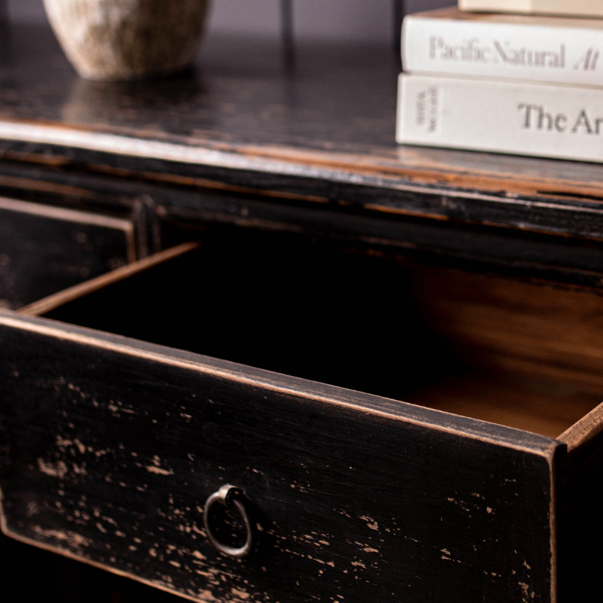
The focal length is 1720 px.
Query: camera to the stone bowl at <129, 17> distance pls
Options: 233.6 cm | 113.6 cm
Result: 113.6 cm
